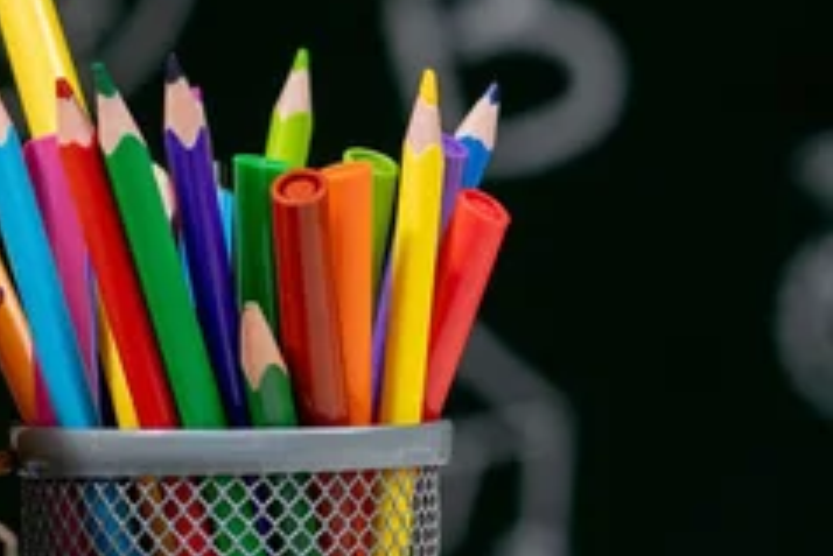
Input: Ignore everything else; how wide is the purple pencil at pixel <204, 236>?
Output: 0.6 centimeters
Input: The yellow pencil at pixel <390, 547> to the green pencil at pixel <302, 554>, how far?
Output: 1.7 centimeters
